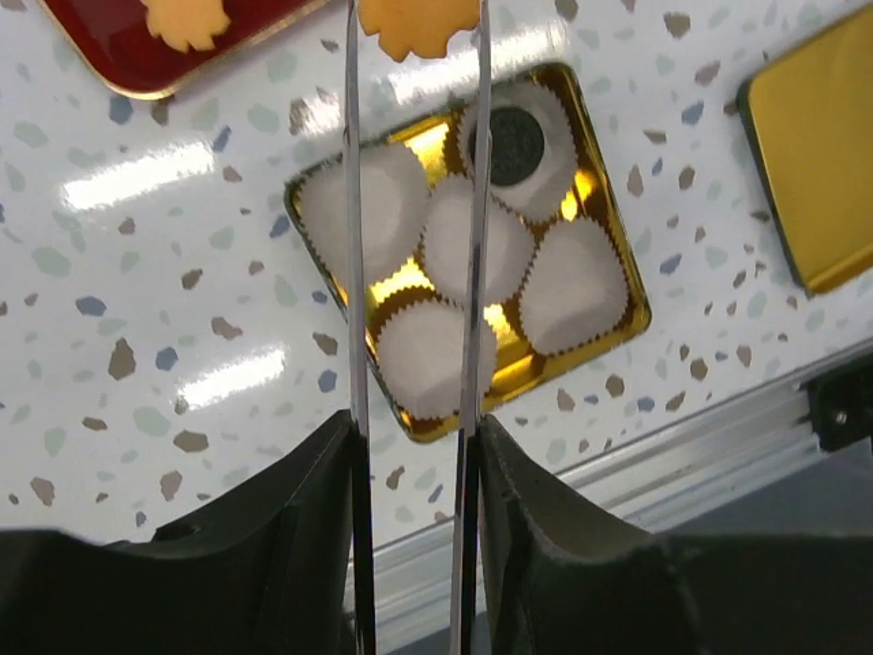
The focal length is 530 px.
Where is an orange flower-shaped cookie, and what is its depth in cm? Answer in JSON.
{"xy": [186, 23], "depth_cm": 27.2}
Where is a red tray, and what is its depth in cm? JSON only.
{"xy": [138, 64], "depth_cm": 28.3}
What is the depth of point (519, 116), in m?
0.316
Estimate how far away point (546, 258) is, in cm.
33.3
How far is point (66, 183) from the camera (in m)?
0.294
